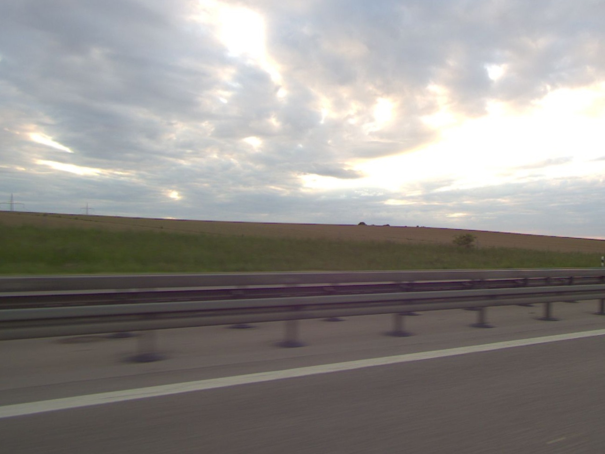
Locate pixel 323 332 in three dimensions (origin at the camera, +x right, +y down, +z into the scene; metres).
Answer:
(0.38, 1.79, 8.15)

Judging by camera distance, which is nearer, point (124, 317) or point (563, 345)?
point (124, 317)

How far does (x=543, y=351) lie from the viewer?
6.19 metres

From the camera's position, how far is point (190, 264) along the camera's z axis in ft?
80.7

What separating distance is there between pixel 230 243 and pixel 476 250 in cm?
2132

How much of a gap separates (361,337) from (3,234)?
24790mm

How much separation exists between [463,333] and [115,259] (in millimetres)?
20201

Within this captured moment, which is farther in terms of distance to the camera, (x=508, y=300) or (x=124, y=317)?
(x=508, y=300)

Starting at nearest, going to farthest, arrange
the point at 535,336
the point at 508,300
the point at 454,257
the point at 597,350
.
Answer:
1. the point at 597,350
2. the point at 535,336
3. the point at 508,300
4. the point at 454,257

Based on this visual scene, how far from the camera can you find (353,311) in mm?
7020

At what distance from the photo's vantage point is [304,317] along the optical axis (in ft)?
21.9

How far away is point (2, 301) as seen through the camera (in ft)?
25.7

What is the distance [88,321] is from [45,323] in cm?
41

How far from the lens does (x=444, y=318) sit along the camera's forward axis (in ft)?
32.0

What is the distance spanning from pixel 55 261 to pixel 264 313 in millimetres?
19428

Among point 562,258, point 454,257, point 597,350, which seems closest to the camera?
point 597,350

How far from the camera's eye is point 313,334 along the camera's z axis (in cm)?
787

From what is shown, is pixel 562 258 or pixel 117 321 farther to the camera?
pixel 562 258

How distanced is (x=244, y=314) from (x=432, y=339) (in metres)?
3.04

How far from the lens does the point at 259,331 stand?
839 cm

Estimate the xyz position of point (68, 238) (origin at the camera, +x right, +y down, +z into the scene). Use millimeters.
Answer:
(-12658, 636, 27296)

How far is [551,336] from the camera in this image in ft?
23.2

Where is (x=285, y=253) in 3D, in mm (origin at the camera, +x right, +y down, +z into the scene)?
(-995, 1597, 29498)
